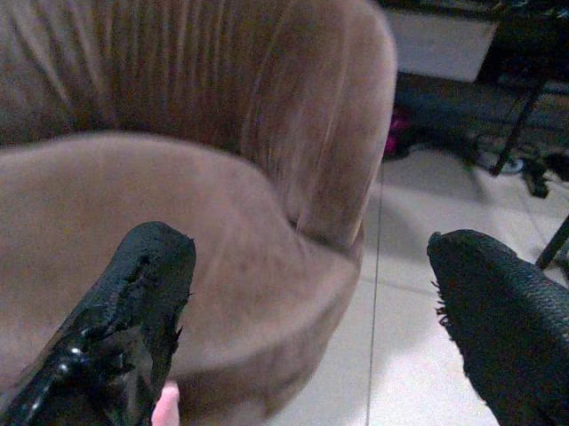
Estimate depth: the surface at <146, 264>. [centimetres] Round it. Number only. 7
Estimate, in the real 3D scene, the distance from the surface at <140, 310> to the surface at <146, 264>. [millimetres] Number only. 11
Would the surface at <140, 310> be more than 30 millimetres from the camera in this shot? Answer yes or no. Yes
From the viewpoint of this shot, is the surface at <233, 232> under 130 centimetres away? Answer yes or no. Yes
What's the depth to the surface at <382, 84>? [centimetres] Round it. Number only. 47
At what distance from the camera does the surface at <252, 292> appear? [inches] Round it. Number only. 18
